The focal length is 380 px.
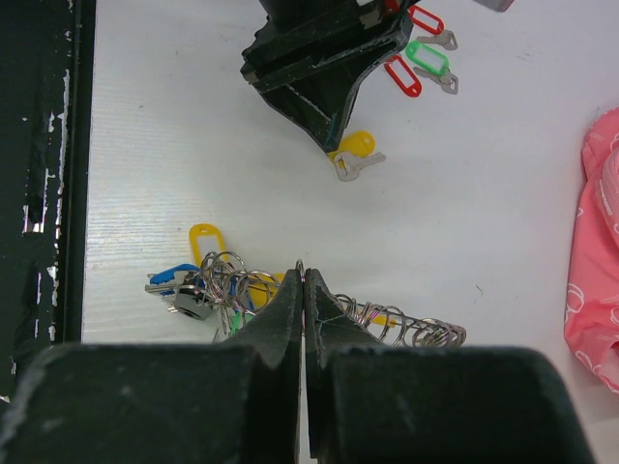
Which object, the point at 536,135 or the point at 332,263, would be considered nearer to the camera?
the point at 332,263

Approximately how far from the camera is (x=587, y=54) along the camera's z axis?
0.48 meters

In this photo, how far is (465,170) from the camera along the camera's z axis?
1.184 feet

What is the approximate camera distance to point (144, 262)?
0.820ft

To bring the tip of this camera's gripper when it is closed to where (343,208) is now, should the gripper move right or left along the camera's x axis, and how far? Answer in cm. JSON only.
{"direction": "right", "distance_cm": 3.0}

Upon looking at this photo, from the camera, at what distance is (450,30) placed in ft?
1.35

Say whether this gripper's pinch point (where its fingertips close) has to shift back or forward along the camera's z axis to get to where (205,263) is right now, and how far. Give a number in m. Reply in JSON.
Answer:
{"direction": "forward", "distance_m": 0.097}

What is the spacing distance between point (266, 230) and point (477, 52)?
12.78 inches

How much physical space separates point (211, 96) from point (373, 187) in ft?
0.50

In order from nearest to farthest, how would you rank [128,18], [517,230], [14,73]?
[14,73] < [128,18] < [517,230]

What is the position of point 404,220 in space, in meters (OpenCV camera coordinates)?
(0.082, -0.011, 0.323)

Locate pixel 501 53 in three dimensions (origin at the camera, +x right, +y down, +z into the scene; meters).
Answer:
(0.221, -0.206, 0.429)

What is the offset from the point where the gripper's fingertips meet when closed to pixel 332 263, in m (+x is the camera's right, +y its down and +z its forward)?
(0.019, 0.006, 0.142)

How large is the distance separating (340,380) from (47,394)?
25 millimetres

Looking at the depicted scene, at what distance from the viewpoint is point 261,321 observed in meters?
0.09

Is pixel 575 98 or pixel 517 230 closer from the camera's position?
pixel 517 230

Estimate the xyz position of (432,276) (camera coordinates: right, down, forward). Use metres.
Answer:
(0.104, 0.037, 0.316)

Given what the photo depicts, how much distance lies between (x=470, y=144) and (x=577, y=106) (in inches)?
7.33

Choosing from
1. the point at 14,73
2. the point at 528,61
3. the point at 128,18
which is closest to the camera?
the point at 14,73

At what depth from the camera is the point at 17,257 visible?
0.745 ft

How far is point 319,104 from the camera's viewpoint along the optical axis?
24.6 centimetres

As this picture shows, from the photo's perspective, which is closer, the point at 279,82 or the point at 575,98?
the point at 279,82

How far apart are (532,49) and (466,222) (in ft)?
0.88

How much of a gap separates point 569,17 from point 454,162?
32.6 centimetres

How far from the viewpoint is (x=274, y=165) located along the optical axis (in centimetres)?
29.9

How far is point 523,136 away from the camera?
400 millimetres

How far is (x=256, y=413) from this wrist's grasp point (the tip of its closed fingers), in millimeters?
109
